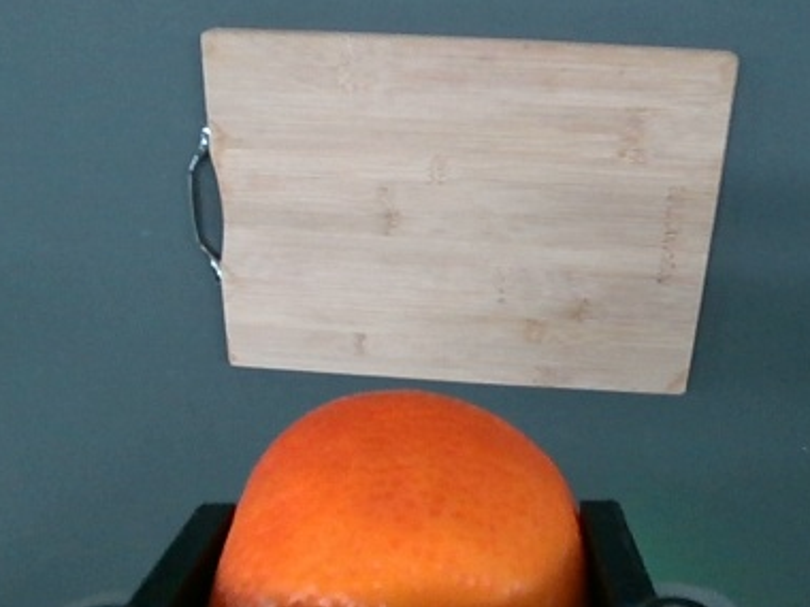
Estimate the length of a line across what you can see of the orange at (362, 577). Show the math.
Actual size ≈ 5.8 cm
Edges: (216, 577), (585, 577)
Apparent size = 585 − 216 = 369 px
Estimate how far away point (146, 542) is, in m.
0.683
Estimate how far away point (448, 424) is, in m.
0.142
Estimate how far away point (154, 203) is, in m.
0.568
